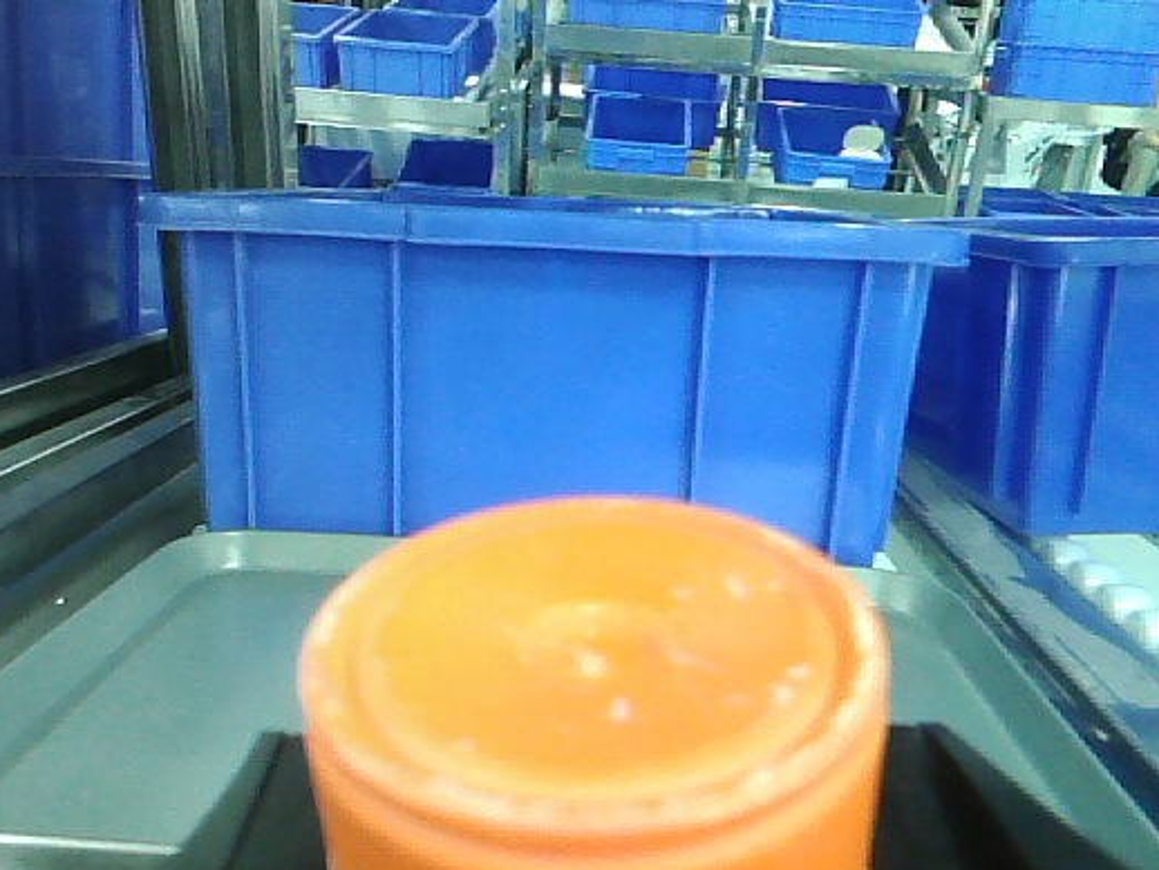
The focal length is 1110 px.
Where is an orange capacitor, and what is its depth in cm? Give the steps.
Location: (594, 761)
Endpoints: (314, 786), (880, 786)
Size in pixels = 880 - 314 = 566 px
Real size ≈ 3.9 cm
Depth = focal length · real size / size in pixels = 1110 · 3.9 / 566 = 7.6 cm
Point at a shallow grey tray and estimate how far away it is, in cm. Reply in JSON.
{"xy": [74, 727], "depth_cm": 37.0}
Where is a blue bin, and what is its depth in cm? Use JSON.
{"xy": [544, 358], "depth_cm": 49.0}
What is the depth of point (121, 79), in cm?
97.5
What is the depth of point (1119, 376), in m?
0.625
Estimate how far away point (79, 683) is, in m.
0.392
